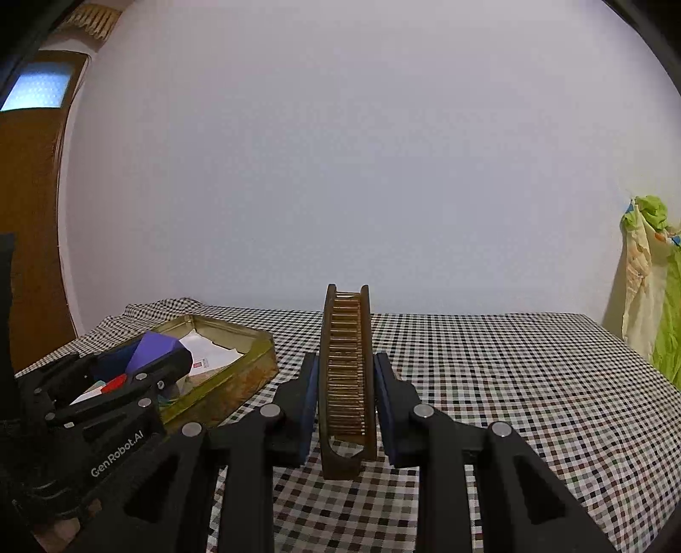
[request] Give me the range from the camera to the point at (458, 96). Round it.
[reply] Around 38 centimeters.
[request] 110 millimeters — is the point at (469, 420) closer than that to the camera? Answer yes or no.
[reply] No.
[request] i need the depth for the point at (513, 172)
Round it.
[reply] Around 41 centimeters.
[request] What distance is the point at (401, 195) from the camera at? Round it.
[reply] Around 47 centimeters.
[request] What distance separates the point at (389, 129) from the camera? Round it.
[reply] Around 43 centimeters.
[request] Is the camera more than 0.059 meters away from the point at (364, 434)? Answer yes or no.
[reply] Yes.
